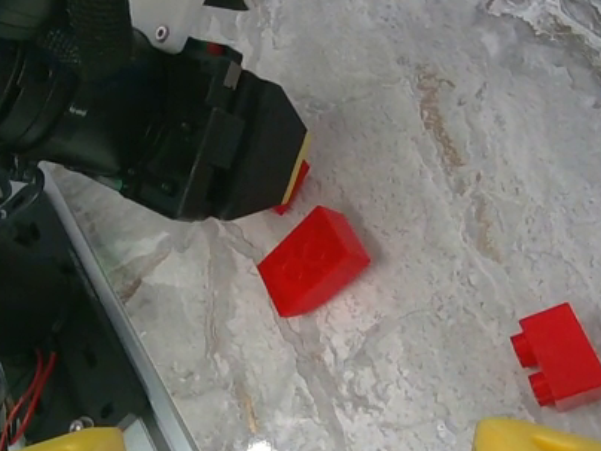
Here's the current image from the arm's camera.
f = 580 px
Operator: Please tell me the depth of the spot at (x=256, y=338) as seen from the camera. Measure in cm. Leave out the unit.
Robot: 29.4
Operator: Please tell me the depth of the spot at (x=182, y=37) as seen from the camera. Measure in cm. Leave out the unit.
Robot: 21.0
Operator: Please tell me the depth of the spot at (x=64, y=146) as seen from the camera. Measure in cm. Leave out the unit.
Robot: 19.3
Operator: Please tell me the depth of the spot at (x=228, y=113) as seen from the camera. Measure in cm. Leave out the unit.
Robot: 20.6
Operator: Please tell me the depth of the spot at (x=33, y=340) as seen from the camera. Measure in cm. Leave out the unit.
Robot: 32.2
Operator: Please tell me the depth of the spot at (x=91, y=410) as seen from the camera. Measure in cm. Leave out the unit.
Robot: 30.5
